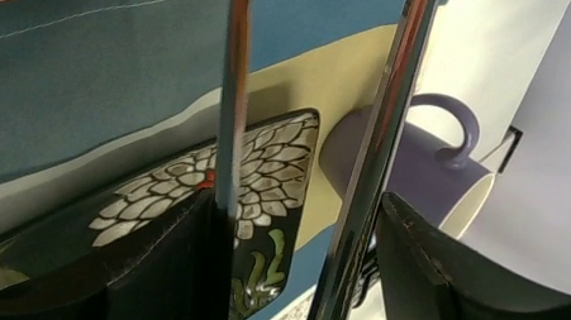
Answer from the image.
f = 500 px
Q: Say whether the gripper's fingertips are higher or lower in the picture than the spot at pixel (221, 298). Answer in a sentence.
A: The gripper's fingertips are higher in the picture.
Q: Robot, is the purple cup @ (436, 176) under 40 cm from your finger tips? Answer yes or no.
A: yes
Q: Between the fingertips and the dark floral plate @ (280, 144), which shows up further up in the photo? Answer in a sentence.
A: The dark floral plate @ (280, 144) is further up in the photo.
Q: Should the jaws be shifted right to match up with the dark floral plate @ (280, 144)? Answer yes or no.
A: no
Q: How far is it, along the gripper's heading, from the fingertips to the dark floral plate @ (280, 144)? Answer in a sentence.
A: The dark floral plate @ (280, 144) lies ahead of the gripper tips, along the gripper axis, by 9.6 cm.
